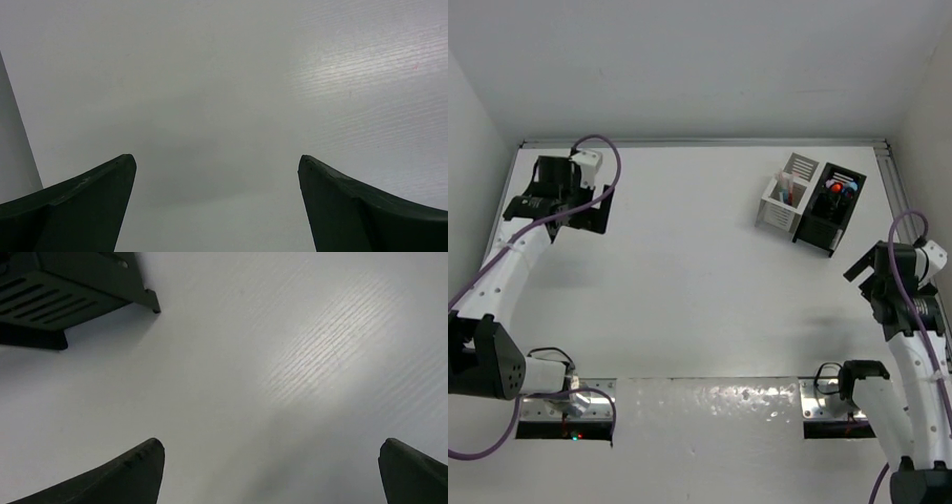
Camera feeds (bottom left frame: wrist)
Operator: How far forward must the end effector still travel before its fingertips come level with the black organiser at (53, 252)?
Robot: 4.4 inches
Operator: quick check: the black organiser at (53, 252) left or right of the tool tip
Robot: left
